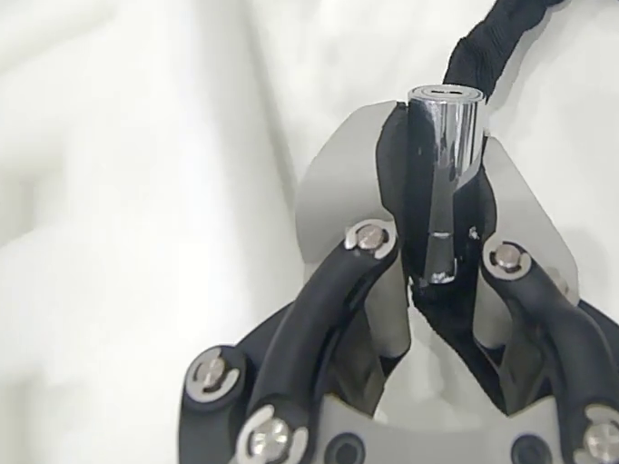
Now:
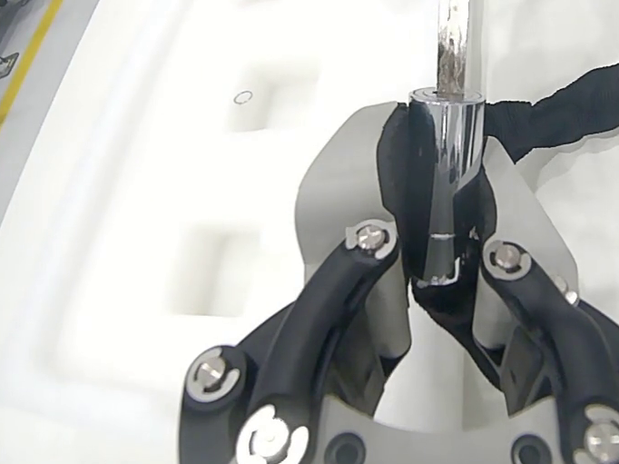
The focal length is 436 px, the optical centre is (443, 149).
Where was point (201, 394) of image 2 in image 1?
on the gripper
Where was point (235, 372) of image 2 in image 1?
on the gripper
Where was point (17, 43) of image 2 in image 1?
out of view
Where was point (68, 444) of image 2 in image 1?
out of view
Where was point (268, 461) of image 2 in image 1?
on the gripper
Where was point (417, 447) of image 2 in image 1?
on the gripper
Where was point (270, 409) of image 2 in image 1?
on the gripper
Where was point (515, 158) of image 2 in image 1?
hidden
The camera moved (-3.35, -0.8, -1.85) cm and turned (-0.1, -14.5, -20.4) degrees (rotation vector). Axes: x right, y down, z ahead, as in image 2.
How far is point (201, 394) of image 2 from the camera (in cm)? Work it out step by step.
Match in image 1: it moves with the camera, so can't triangulate
Depth by eye ≈ 6.8 cm
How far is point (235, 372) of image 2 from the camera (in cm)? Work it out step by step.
Match in image 1: it moves with the camera, so can't triangulate
Depth by eye ≈ 7.0 cm
